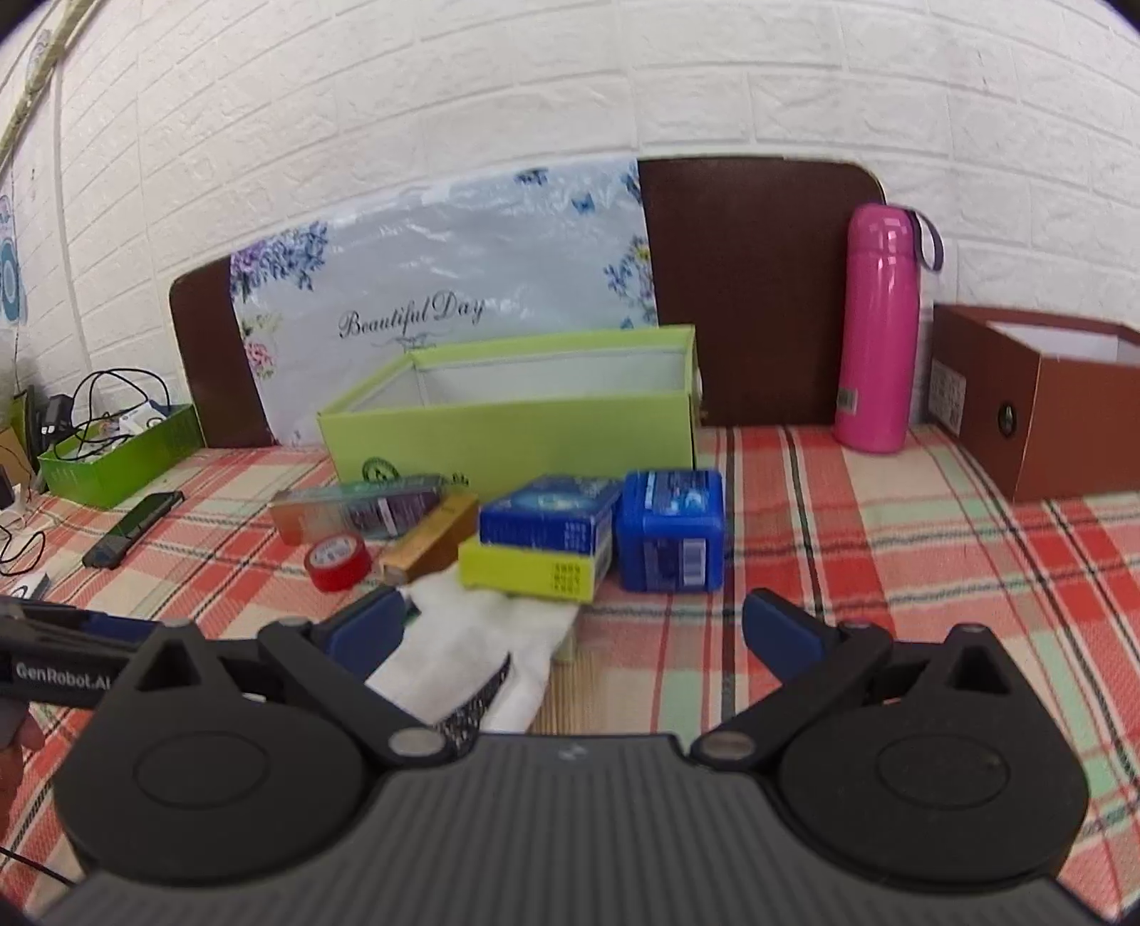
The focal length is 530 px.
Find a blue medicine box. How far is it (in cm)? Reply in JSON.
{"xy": [670, 518], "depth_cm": 27.0}
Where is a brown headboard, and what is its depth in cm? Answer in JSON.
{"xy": [746, 236], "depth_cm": 40.0}
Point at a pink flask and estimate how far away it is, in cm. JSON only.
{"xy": [884, 236], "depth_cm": 32.5}
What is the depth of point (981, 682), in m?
0.06
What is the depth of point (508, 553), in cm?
24.3
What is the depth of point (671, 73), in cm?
36.4
